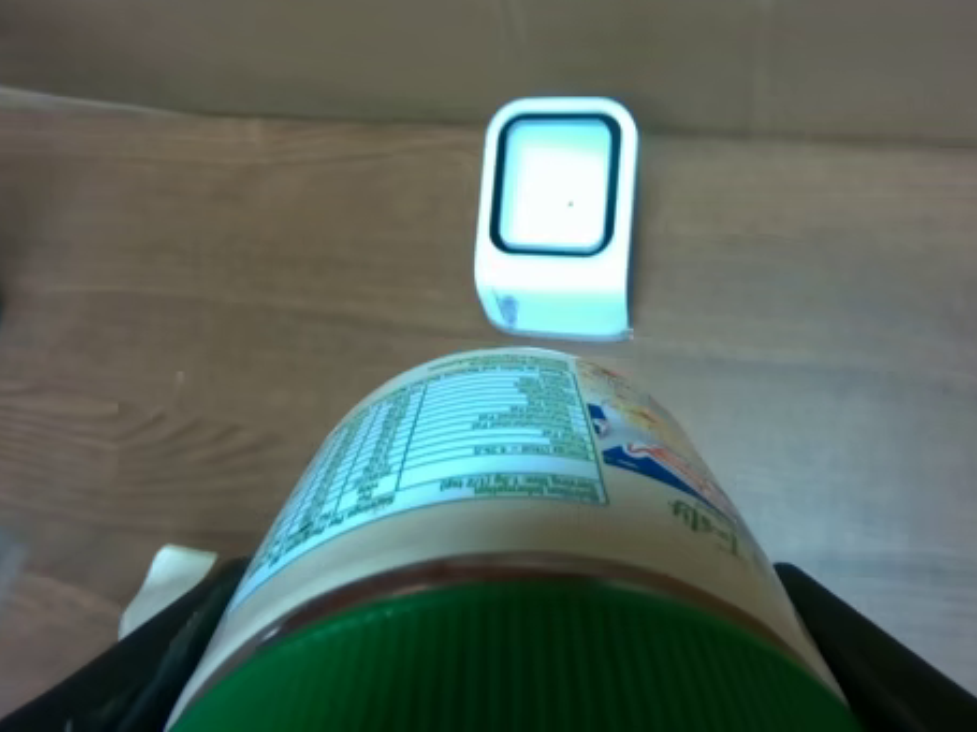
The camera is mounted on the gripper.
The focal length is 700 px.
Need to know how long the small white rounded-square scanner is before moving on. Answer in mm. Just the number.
138
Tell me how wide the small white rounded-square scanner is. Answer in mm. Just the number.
86
